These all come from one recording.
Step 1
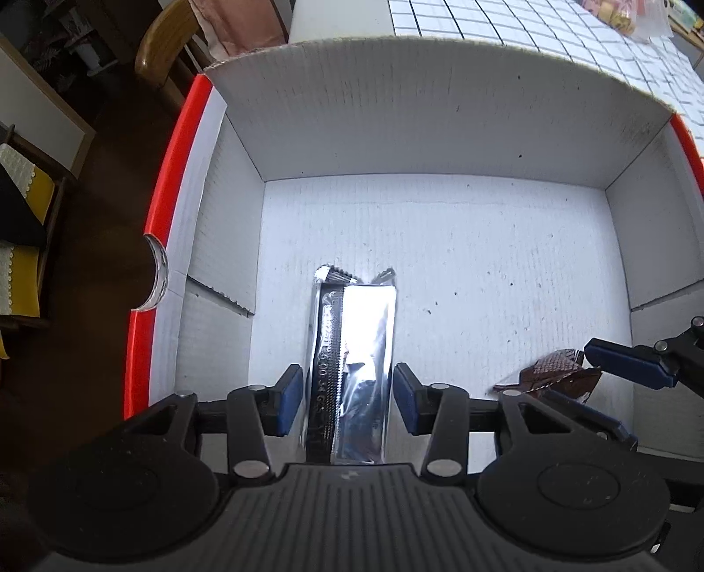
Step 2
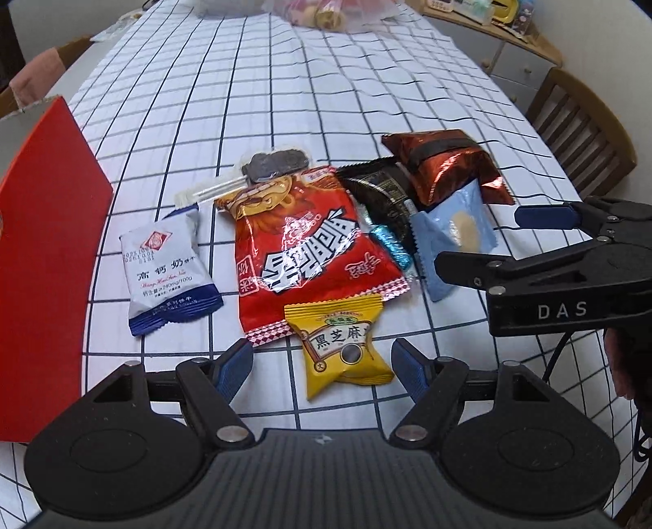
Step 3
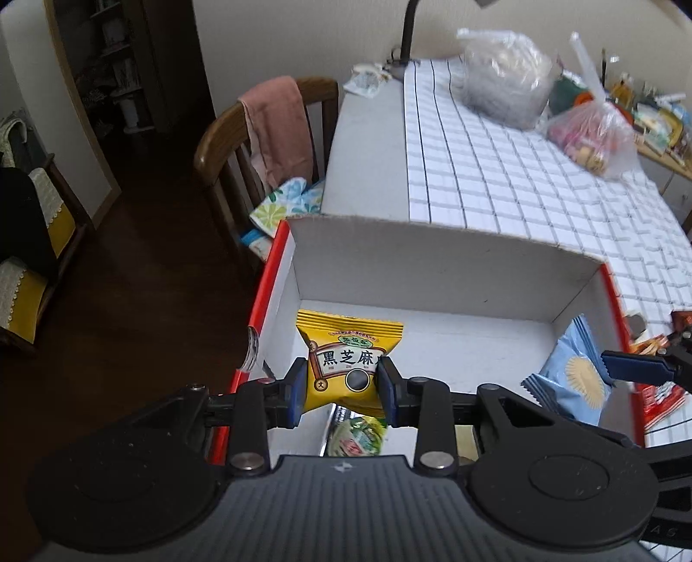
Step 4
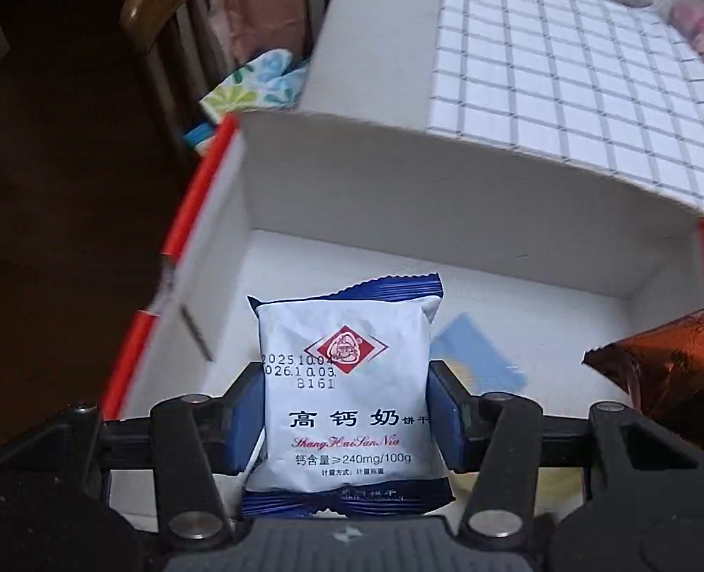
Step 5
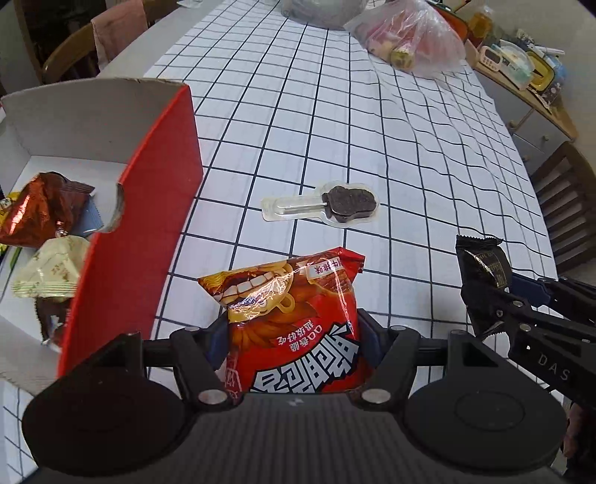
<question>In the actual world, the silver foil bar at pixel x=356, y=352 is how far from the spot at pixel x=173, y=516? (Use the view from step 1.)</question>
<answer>4.8 inches</answer>
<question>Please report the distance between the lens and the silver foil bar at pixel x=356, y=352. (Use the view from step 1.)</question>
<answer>6.2 inches</answer>
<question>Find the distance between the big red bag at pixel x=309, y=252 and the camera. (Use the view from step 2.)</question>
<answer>7.0 inches</answer>
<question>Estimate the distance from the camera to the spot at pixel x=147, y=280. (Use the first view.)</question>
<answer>40.7 inches</answer>
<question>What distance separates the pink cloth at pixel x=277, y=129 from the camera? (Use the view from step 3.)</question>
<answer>24.8 inches</answer>
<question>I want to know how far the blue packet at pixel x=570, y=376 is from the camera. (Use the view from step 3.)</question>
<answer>5.5 inches</answer>
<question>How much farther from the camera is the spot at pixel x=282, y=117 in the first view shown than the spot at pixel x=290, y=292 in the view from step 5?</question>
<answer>1.3 inches</answer>
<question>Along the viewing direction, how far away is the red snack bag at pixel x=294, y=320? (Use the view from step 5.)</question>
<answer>5.0 inches</answer>
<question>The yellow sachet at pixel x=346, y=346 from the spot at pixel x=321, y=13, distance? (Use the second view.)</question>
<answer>20.3 inches</answer>
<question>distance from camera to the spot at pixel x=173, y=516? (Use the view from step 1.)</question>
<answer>1.6 inches</answer>
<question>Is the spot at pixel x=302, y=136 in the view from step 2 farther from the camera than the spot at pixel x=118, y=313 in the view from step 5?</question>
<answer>Yes</answer>
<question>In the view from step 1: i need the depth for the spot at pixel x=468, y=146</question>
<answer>7.2 inches</answer>
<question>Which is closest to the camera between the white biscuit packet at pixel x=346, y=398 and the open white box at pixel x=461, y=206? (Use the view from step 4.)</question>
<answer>The white biscuit packet</answer>
